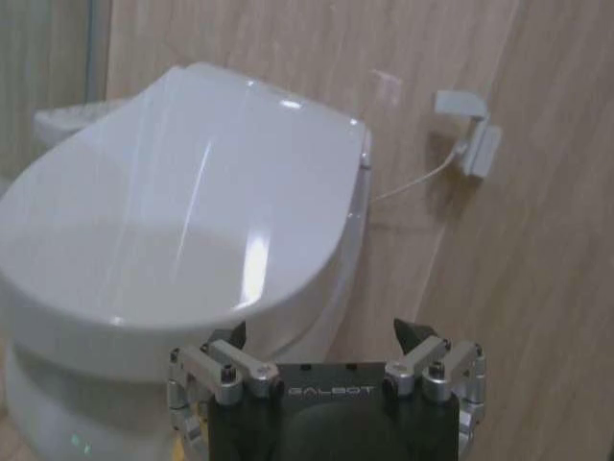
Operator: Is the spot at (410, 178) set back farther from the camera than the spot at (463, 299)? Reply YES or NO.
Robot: YES.
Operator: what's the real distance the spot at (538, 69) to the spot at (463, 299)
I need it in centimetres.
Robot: 39.1 cm.
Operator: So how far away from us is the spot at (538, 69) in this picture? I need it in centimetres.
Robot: 63.7 cm.
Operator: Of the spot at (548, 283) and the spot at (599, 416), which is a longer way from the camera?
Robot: The spot at (548, 283).
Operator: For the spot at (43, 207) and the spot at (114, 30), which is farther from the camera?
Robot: The spot at (114, 30).
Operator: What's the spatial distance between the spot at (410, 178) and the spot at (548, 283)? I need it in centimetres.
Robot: 40.3 cm.
